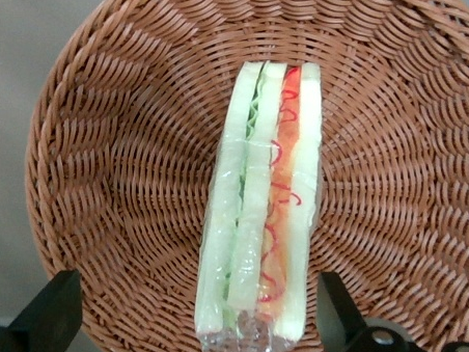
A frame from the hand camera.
What is the up/down distance the TCP must travel in the tool frame to align with the basket at (x=106, y=133)? Answer in a sentence.

The TCP, moving up or down in the tool frame to center on the basket at (x=106, y=133), needs to go 4.5 centimeters up.

What's the approach distance from the fingertips to the sandwich at (x=261, y=215)? Answer in a sentence.

The forward distance from the fingertips along the gripper's pointing direction to the sandwich at (x=261, y=215) is 2.4 centimeters.

Which horizontal and vertical shift centers the end effector on the sandwich at (x=261, y=215)? Answer in a sentence.

Pointing the fingers straight at the sandwich at (x=261, y=215) calls for a shift of 2.6 centimeters to the right and 1.8 centimeters up.

how far is the basket at (x=106, y=133) off the gripper centerline, left or right? Answer in a sentence.

The sideways correction needed to align the end effector with the basket at (x=106, y=133) is 7.1 centimeters to the left.

